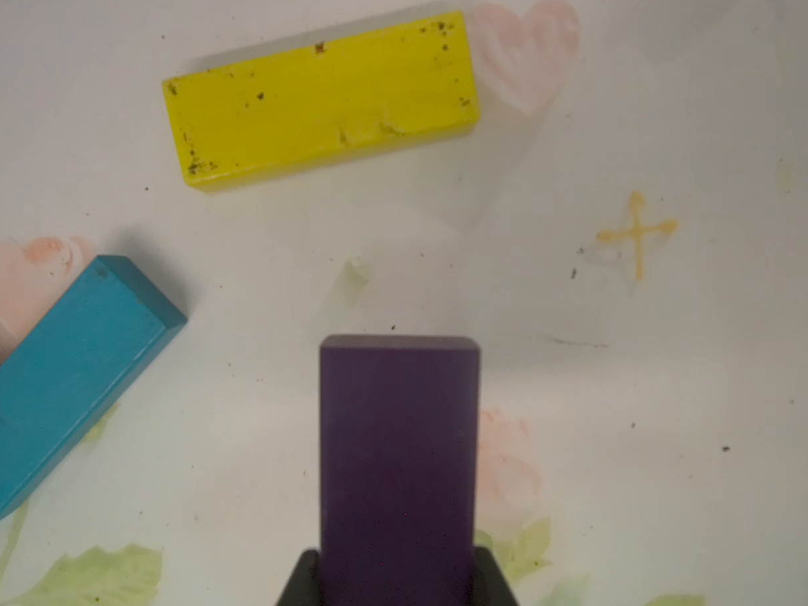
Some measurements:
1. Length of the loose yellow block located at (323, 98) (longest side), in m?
Approximately 0.088 meters
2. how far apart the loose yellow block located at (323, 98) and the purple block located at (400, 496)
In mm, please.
Approximately 102 millimeters
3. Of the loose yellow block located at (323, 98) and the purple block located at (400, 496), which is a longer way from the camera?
The loose yellow block
